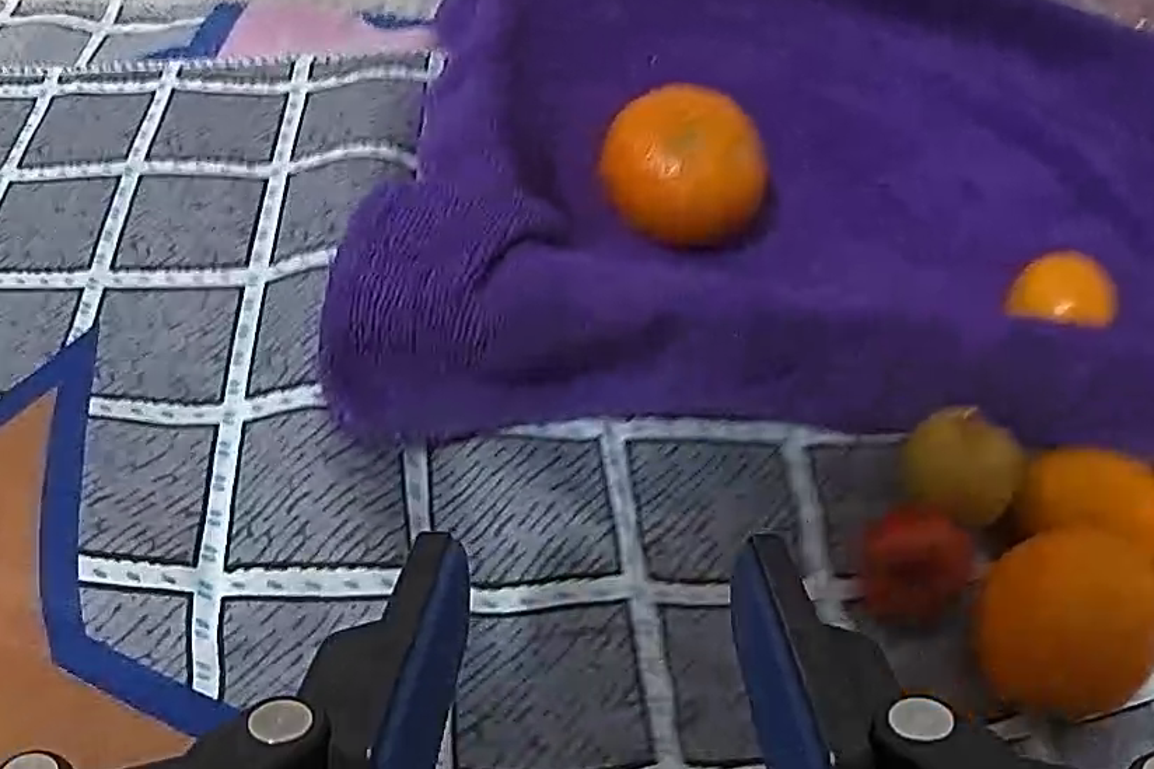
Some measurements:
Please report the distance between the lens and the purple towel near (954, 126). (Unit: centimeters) 29.3 centimeters
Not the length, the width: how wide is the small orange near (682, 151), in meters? 0.040 meters
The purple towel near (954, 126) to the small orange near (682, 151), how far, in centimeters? 14.8 centimeters
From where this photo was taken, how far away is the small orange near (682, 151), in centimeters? 20.1 centimeters
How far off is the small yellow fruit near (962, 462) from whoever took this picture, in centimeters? 17.2 centimeters
